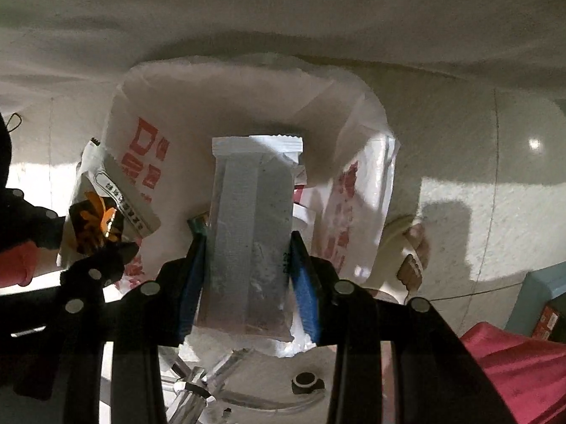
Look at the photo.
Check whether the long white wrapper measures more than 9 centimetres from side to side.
Nope.

